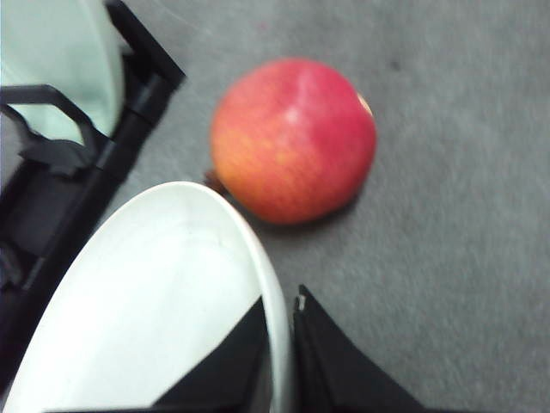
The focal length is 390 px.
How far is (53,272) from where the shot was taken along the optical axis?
0.267 m

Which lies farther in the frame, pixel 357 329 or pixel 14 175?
pixel 14 175

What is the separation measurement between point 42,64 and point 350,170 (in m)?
0.287

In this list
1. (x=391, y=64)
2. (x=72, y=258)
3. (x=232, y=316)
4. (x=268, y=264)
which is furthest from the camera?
(x=72, y=258)

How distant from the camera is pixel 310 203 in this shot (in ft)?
0.561

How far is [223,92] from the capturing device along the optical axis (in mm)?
300

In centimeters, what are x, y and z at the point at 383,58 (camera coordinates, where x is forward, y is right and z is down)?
(24.6, 6.1, -9.3)

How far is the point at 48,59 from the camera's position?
12.18 inches

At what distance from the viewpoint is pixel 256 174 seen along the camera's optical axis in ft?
0.543

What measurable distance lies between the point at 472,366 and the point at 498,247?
5.1cm

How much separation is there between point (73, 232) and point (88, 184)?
0.117 ft

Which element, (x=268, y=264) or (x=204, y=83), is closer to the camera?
(x=268, y=264)

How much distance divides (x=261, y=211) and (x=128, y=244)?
74mm

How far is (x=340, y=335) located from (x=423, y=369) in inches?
3.37

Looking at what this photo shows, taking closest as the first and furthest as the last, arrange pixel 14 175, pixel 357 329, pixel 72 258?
pixel 357 329 → pixel 72 258 → pixel 14 175

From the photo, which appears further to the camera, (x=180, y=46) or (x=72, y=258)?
(x=180, y=46)

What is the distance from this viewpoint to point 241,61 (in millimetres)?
308

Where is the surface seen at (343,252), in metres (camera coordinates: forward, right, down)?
(0.196, 0.029, 0.023)

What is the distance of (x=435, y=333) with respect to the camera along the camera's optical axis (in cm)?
16.4

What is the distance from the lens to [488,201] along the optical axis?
0.179 meters

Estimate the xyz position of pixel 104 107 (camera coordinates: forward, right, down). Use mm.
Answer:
(276, -128, -69)

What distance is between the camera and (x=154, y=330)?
18.3 centimetres

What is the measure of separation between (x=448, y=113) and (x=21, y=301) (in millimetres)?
284
